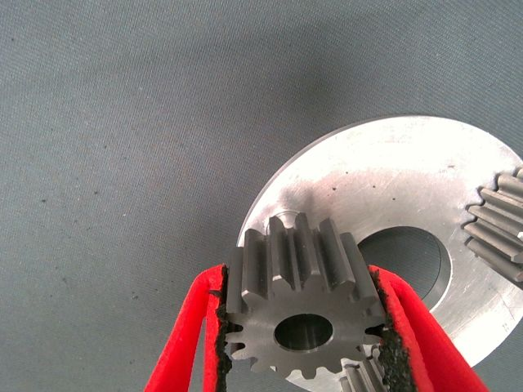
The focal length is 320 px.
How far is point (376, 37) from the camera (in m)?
0.115
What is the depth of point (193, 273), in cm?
13.8
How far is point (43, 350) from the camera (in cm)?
14.4
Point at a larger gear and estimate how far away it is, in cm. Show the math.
Pixel: (304, 304)
Endpoints: (227, 296), (377, 296)
Size in pixels = 377 - 227 = 150 px
Physical size ≈ 3.6 cm
Distance = focal length · physical size / size in pixels = 320 · 3.6 / 150 = 7.7 cm
